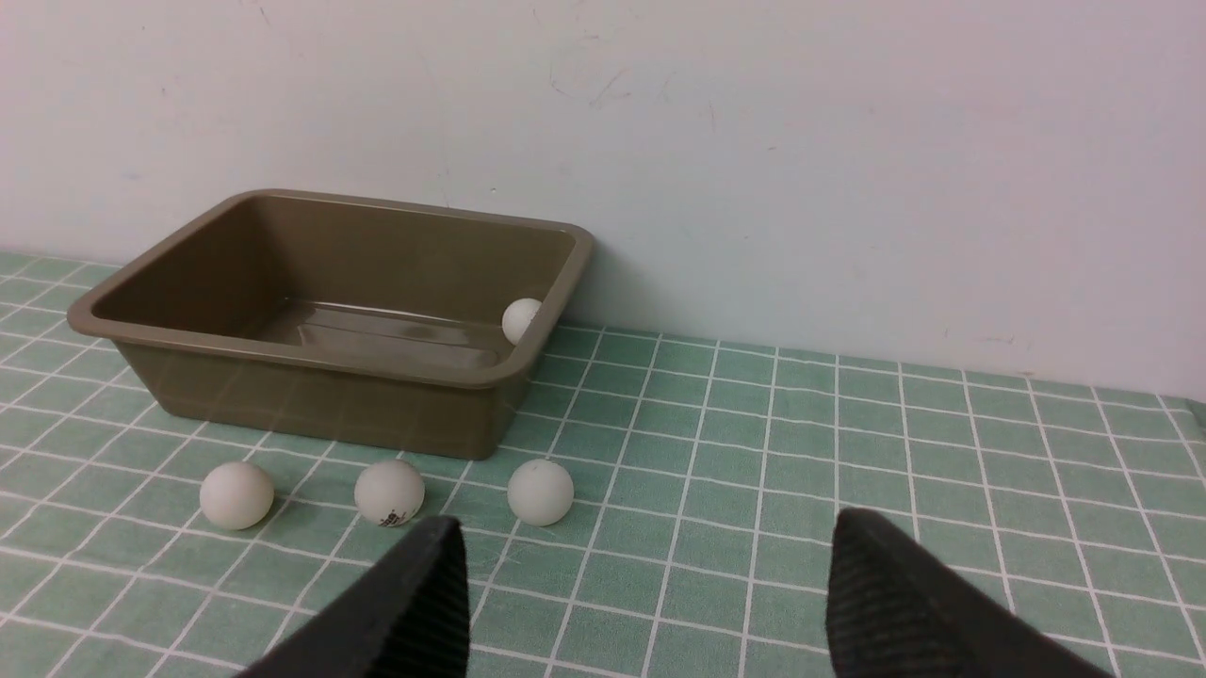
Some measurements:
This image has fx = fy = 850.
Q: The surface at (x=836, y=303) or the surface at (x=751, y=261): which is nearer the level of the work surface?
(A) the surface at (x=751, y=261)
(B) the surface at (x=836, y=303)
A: B
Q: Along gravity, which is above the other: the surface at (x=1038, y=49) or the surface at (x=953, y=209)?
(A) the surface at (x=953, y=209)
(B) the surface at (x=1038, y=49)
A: B
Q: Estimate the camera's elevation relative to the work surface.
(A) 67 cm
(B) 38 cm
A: B
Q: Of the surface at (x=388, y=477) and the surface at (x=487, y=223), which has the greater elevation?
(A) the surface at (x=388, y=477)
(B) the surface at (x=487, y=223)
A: B
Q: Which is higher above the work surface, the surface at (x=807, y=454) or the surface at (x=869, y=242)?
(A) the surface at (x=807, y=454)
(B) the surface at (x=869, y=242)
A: B
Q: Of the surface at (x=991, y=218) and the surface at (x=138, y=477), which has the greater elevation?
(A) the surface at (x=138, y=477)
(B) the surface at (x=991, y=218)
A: B
